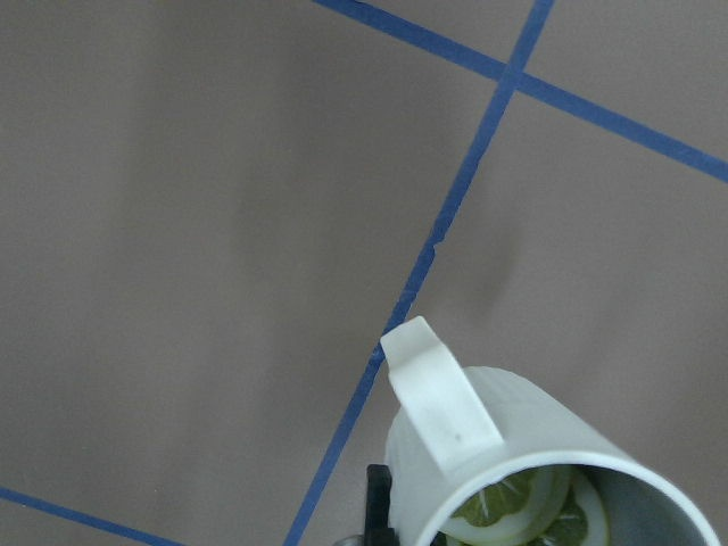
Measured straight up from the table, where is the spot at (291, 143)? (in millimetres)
0
